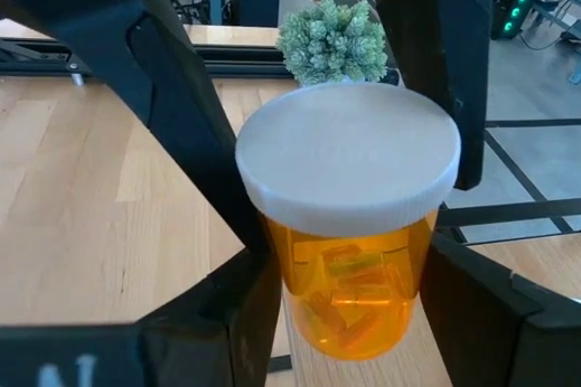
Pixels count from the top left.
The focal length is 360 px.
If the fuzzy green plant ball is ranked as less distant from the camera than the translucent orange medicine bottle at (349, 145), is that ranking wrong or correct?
wrong
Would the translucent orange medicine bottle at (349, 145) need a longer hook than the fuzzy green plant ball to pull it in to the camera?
no
